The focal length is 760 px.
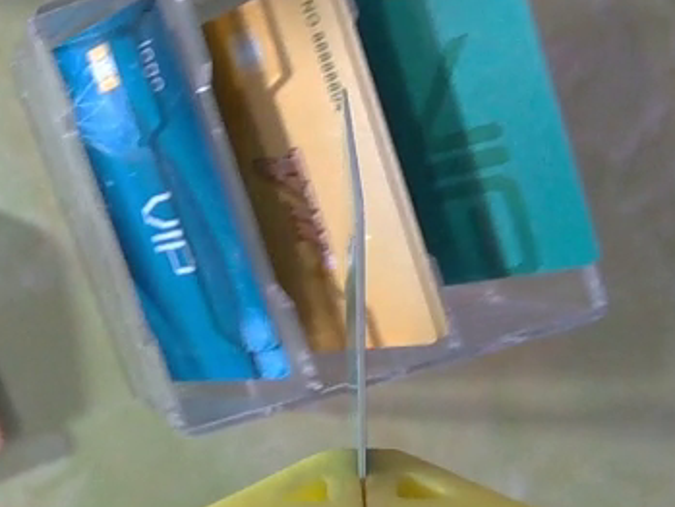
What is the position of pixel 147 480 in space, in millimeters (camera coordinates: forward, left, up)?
(227, 55, -66)

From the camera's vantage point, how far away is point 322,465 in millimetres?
87

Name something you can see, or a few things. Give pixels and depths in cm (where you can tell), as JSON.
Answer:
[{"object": "teal card", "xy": [470, 95], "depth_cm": 16.4}, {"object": "blue card", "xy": [167, 211], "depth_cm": 18.4}, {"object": "yellow-tan card", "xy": [296, 144], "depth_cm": 17.4}, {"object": "thin credit card", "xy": [352, 269]}]

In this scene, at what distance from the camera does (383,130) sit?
160 mm

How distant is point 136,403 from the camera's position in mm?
223

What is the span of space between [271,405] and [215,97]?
74 mm

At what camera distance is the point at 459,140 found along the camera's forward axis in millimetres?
168

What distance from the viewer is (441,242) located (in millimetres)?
179

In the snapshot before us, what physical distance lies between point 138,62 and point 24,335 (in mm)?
91

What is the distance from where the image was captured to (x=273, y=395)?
0.586 feet

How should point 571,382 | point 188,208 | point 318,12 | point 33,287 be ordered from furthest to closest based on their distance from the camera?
1. point 571,382
2. point 33,287
3. point 188,208
4. point 318,12

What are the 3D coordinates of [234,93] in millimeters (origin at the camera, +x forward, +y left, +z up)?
(179, 25, 38)

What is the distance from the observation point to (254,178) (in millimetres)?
184

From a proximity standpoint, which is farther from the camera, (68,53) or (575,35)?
(575,35)

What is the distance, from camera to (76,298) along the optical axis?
0.710 feet

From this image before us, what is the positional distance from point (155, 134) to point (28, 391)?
91 mm

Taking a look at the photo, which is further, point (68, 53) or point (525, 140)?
point (68, 53)

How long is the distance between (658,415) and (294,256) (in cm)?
13.7
